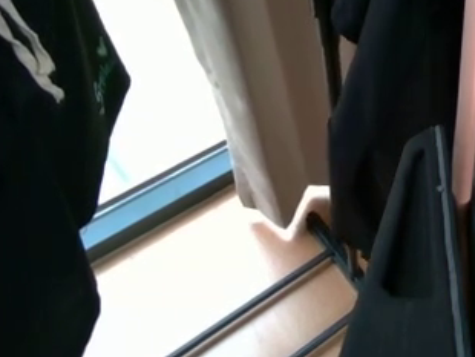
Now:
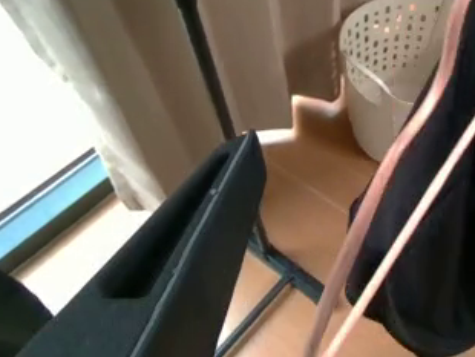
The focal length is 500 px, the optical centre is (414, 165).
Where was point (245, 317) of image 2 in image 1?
[322, 333]
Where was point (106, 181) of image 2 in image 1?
[226, 175]
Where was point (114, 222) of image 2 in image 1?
[228, 213]
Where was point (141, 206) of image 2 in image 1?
[254, 205]
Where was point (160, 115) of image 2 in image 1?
[287, 127]
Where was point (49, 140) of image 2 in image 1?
[193, 128]
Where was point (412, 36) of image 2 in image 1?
out of view
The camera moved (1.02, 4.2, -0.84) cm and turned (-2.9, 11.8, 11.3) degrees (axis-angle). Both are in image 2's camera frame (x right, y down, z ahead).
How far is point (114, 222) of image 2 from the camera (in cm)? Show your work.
In image 1: (228, 213)
Lens distortion: small
Corrected for the turn = (228, 213) rotated by (2.9, -11.8, -11.3) degrees = (114, 241)
Disparity in y = 241 - 222 = 19 px
Pixels from centre = 241 - 165 = 76 px
Depth = (focal length × move down - pixels from centre × move ahead) / disparity = (500 × 4.2 - 76 × (-0.84)) / 19 = (2100 - (-63.84)) / 19 = 2163.84 / 19 = 113.9 cm
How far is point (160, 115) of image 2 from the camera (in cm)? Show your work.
In image 1: (287, 127)
Lens distortion: small
Corrected for the turn = (287, 127) rotated by (2.9, -11.8, -11.3) degrees = (161, 136)
Disparity in y = 136 - 115 = 21 px
Pixels from centre = 136 - 165 = -29 px
Depth = (focal length × move down - pixels from centre × move ahead) / disparity = (500 × 4.2 - (-29) × (-0.84)) / 21 = (2100 - 24.36) / 21 = 2075.64 / 21 = 98.8 cm
